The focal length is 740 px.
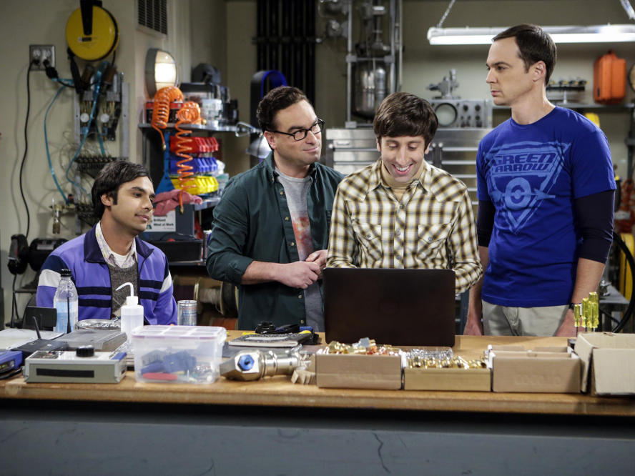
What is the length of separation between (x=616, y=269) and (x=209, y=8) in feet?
13.8

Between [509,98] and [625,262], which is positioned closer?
[509,98]

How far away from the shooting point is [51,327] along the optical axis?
7.59 ft

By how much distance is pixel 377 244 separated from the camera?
2238 mm

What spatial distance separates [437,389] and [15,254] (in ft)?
12.1

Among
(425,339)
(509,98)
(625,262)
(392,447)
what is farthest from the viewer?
(625,262)

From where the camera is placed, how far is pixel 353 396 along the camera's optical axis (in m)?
1.73

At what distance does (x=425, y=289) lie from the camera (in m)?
1.96

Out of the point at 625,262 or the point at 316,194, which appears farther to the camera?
the point at 625,262

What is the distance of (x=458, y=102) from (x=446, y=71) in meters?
0.73

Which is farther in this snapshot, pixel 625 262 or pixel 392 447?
pixel 625 262

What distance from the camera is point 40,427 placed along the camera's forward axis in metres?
1.82

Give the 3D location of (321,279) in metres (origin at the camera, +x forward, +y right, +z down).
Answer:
(2.56, 0.01, 0.14)

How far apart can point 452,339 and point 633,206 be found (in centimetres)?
538

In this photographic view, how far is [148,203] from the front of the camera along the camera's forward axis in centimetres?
287

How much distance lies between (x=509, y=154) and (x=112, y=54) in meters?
3.22

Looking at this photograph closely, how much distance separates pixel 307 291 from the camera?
262 cm

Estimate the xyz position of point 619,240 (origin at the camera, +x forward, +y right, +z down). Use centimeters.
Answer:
(541, 221, 2)

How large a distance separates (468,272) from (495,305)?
1.26 feet

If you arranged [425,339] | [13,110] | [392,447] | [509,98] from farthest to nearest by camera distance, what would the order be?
[13,110] > [509,98] > [425,339] > [392,447]

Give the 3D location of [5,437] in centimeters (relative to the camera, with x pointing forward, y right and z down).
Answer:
(183, -76, 49)

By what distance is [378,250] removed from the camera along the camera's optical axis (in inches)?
88.4

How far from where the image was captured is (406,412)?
5.82ft
